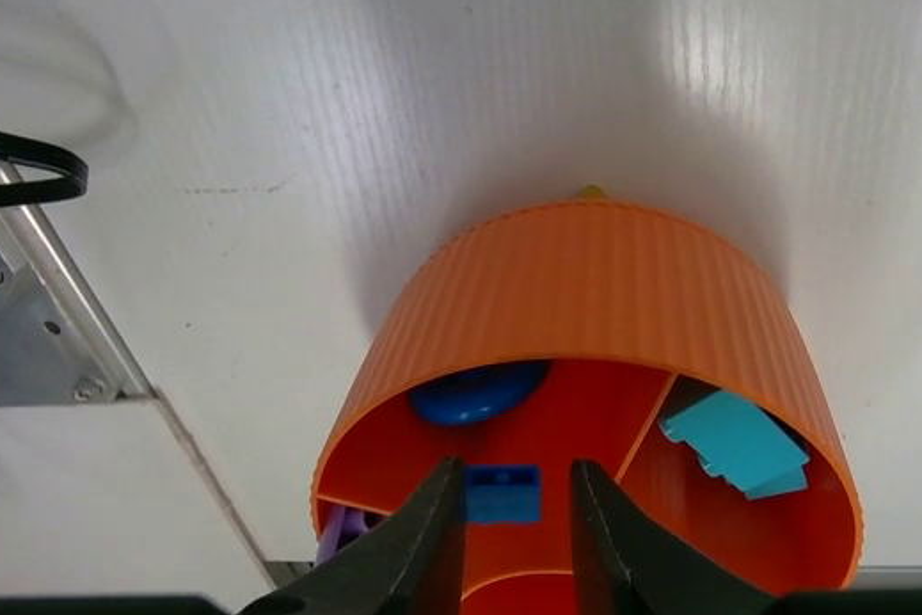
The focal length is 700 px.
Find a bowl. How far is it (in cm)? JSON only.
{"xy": [569, 285], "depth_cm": 16.6}
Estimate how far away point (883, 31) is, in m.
0.18
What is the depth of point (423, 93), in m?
0.21
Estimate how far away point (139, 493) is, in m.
0.34
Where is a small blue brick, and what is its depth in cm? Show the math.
Location: (501, 495)
Edge pixels: (503, 466), (503, 523)
Apparent size = 523 - 466 = 57 px
Real size ≈ 1.1 cm
Depth = focal length × real size / apparent size = 700 × 1.1 / 57 = 13.5 cm
